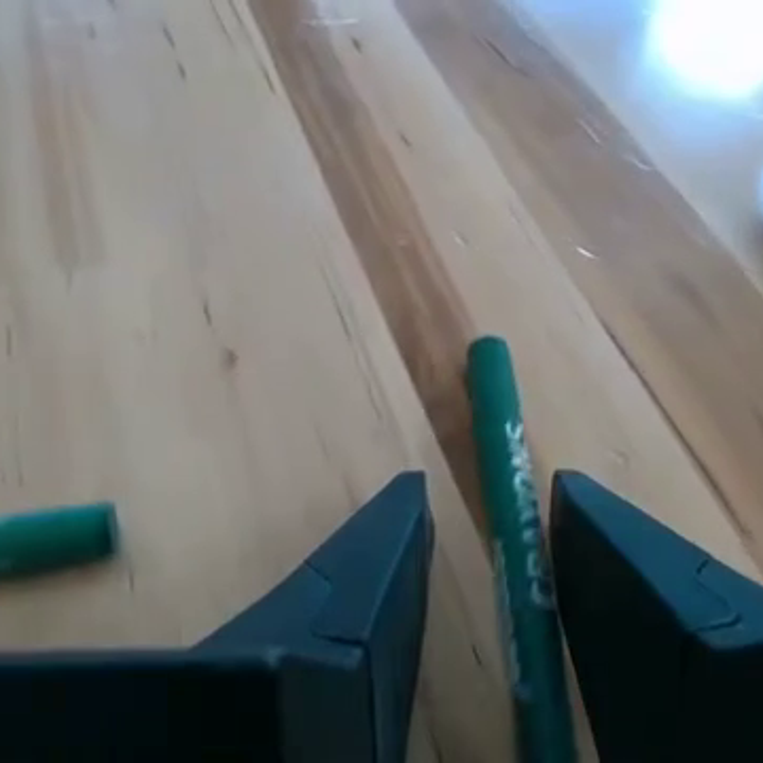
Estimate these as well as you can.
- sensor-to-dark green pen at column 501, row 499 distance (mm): 109
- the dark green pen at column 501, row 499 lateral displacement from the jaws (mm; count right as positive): 3
